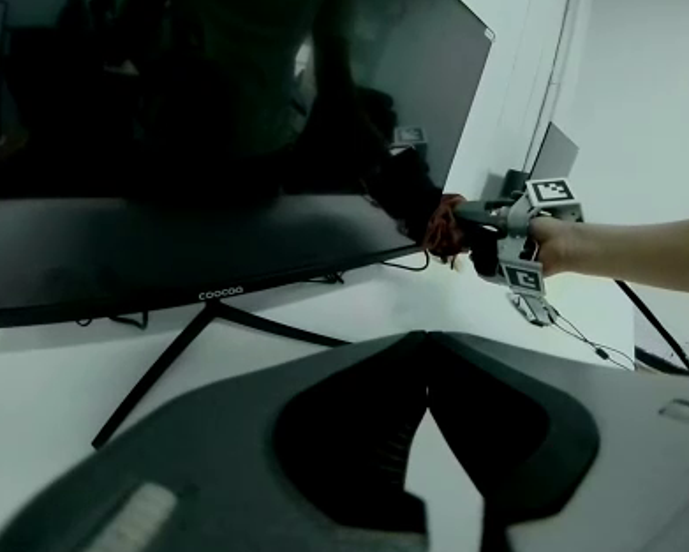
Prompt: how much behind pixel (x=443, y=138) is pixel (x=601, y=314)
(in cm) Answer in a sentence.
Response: How much farther pixel (x=601, y=314) is than pixel (x=443, y=138) from the camera: 17.9 centimetres.

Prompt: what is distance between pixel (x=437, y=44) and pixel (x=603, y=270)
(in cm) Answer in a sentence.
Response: Pixel (x=437, y=44) and pixel (x=603, y=270) sit about 33.7 centimetres from each other.

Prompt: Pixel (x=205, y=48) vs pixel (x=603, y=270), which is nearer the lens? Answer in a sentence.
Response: Between pixel (x=205, y=48) and pixel (x=603, y=270), the one more in the foreground is pixel (x=205, y=48).

